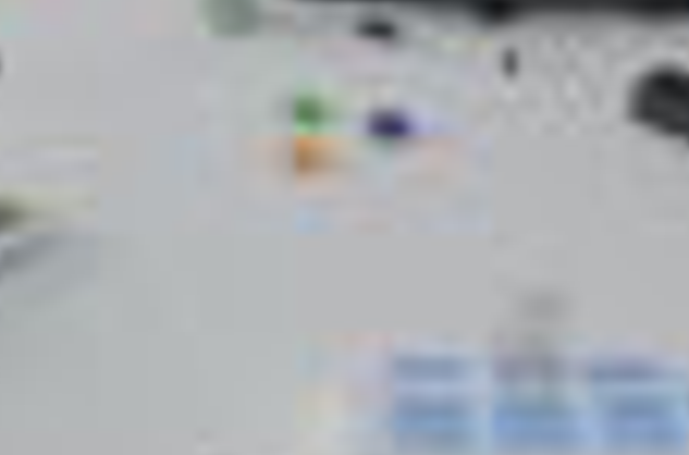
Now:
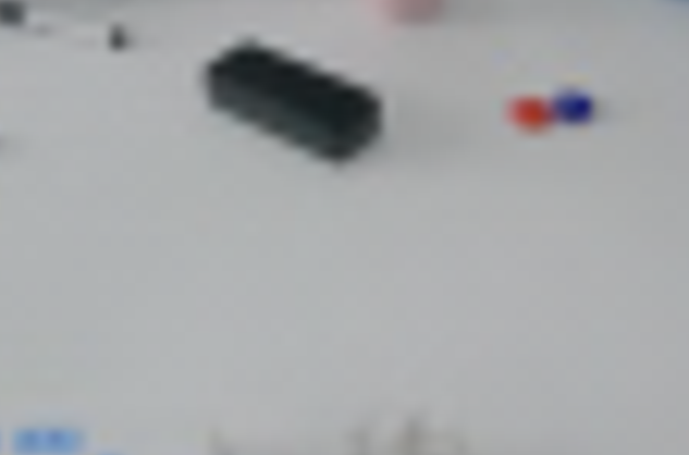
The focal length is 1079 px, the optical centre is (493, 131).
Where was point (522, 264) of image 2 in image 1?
out of view
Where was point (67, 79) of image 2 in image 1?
[469, 89]
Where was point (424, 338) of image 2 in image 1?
out of view
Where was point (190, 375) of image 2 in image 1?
out of view
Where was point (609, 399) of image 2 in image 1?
out of view
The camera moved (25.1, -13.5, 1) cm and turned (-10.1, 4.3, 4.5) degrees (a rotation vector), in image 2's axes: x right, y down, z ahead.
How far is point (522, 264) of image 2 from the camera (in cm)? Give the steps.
Same point in image 1: out of view, so can't triangulate
Depth ≈ 67.1 cm
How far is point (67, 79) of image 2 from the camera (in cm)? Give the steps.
Same point in image 1: (469, 89)
Lens distortion: too large to triangulate
Depth ≈ 81.7 cm
